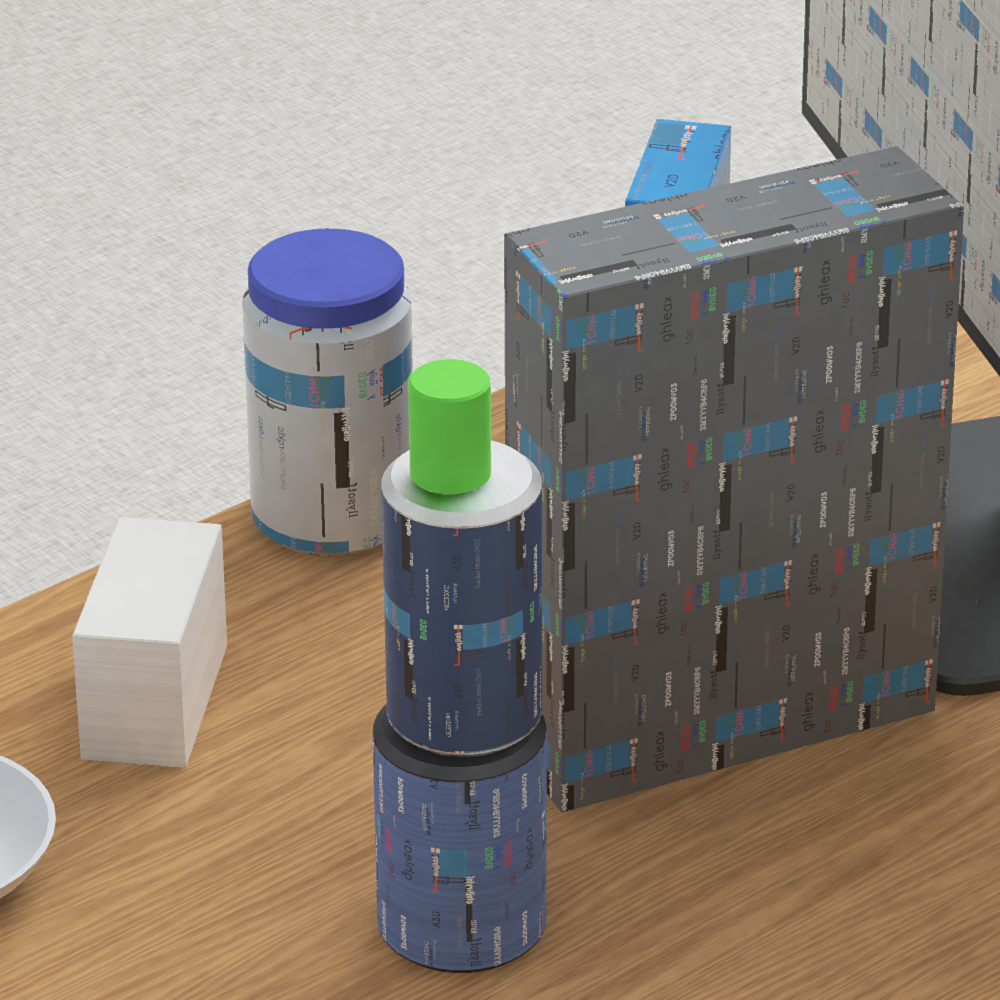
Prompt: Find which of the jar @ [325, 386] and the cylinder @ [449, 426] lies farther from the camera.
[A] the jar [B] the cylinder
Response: A

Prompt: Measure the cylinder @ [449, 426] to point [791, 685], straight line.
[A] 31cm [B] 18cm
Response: A

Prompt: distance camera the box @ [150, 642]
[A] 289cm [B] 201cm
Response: B

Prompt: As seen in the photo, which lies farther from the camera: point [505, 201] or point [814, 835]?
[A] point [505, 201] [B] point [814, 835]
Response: A

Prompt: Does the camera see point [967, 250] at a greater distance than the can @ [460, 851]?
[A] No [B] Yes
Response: B

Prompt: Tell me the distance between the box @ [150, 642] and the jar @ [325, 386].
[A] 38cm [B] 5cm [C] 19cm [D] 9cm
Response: C

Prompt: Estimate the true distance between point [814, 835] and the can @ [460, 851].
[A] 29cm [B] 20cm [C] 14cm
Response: B

